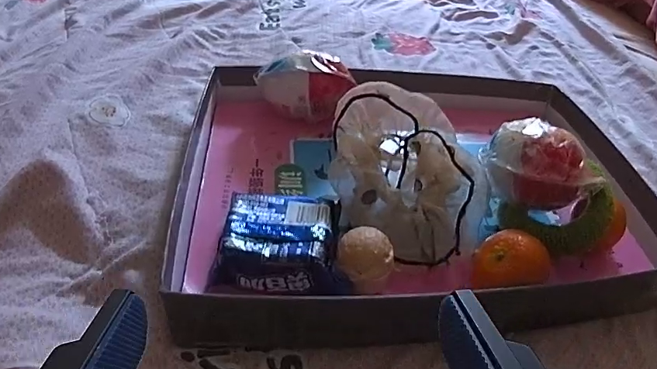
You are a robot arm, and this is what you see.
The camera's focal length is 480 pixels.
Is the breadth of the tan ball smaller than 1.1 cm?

No.

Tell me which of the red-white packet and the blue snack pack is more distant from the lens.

red-white packet

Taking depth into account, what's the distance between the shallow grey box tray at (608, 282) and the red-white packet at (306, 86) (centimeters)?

23.2

